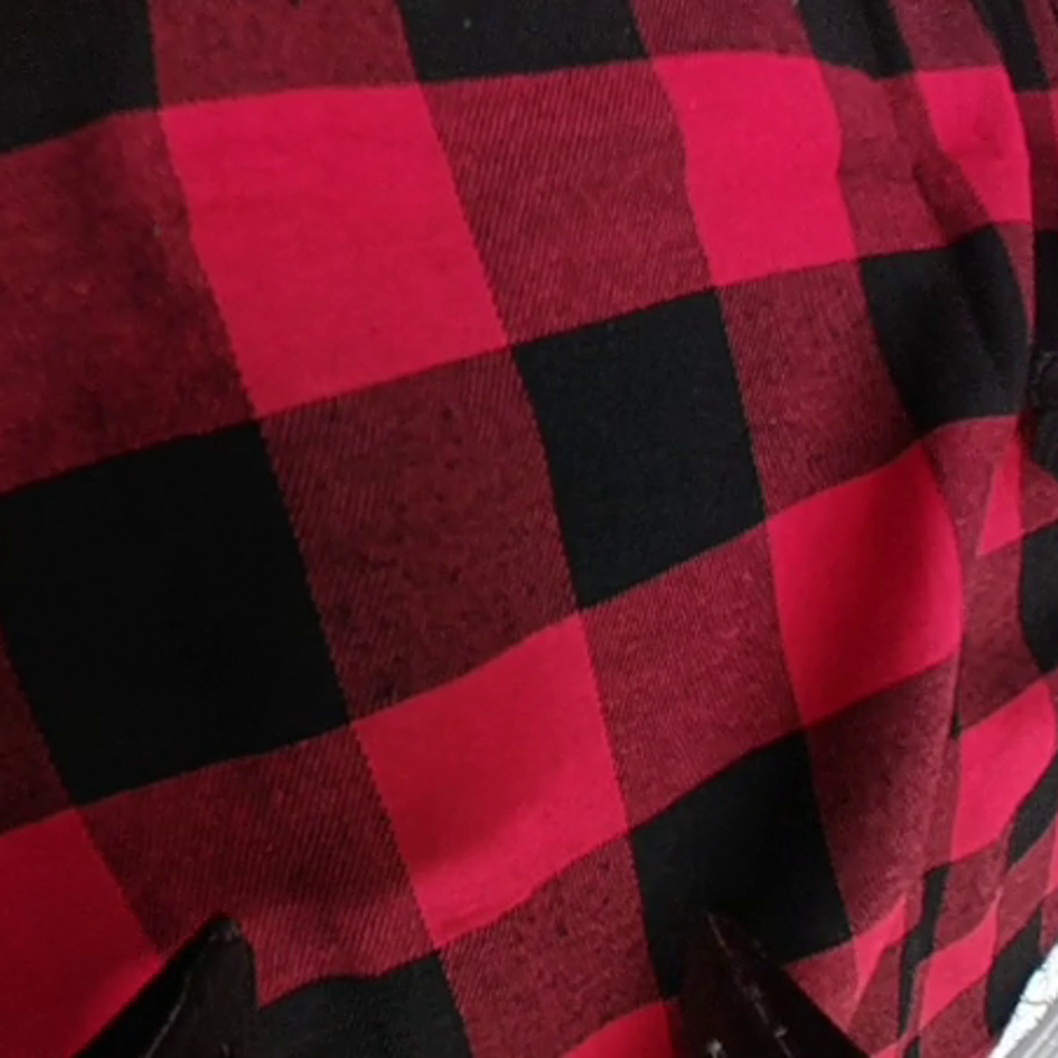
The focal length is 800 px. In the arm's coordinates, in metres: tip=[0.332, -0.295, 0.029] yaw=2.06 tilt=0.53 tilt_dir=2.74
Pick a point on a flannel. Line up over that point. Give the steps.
Flannel: at (399, 485)
Spot straight below the gripper: (422, 894)
Offset right in the picture ~ -0.003 m
Offset up in the picture ~ 0.059 m
Picture right, in the arm's axes = (cos(yaw), sin(yaw)) = (cos(2.06), sin(2.06)) = (-0.470, 0.883)
Picture up, in the arm's axes = (-sin(yaw), cos(yaw)) = (-0.883, -0.470)
Move = offset right * picture right + offset up * picture up = -0.003 * (-0.470, 0.883) + 0.059 * (-0.883, -0.470) = (-0.051, -0.030) m
Target = tip + move = (0.332, -0.295) + (-0.051, -0.030) = (0.281, -0.325) m
Length of the move = sqrt((-0.051)**2 + (-0.030)**2) = 0.059 m
Lined up before moving (within 0.02 m)? 0.059 >= 0.02, so no
